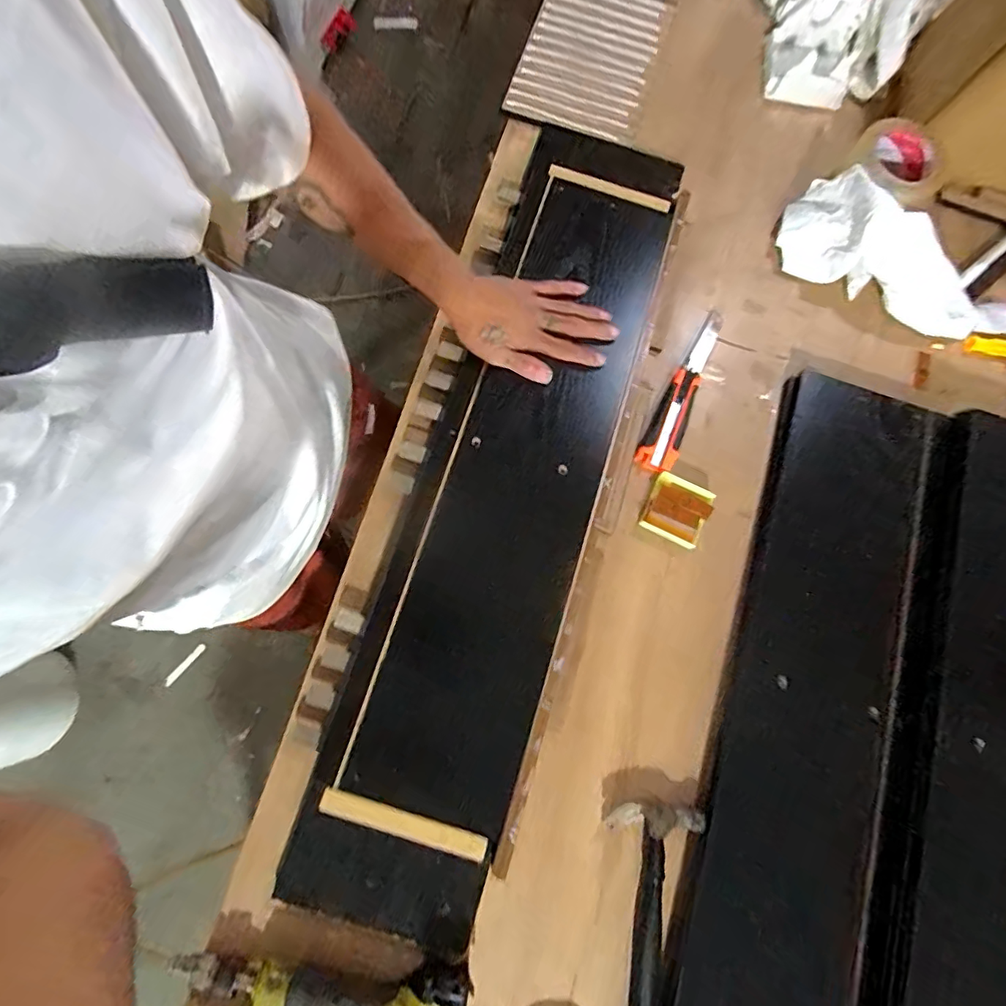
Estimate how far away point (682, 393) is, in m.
0.586
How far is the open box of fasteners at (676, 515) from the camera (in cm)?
55.9
